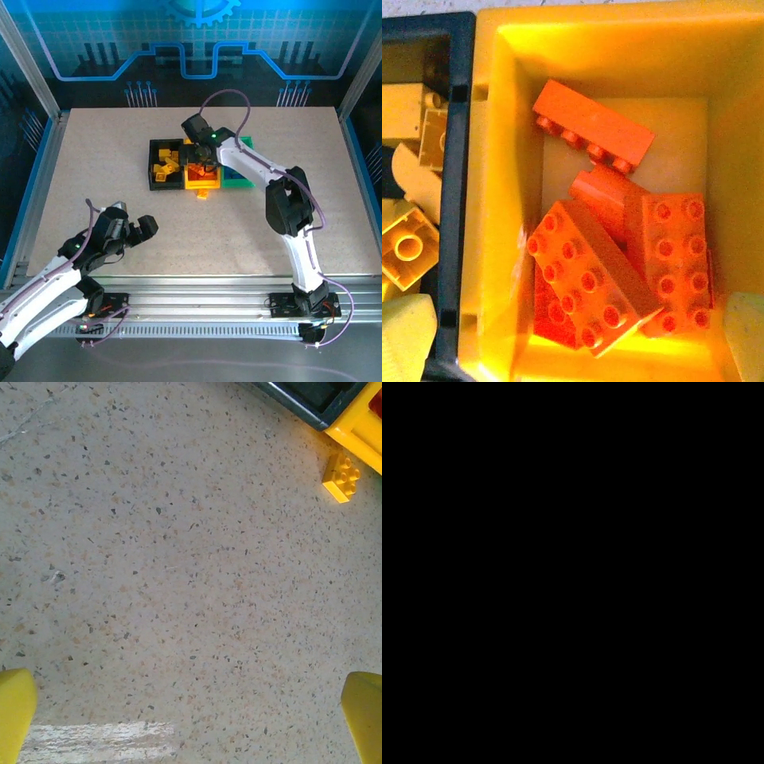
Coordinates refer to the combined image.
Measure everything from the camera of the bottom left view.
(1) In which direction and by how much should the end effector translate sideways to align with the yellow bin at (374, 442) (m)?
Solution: Probably 0.148 metres right.
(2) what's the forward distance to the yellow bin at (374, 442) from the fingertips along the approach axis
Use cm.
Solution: Approx. 20.0 centimetres.
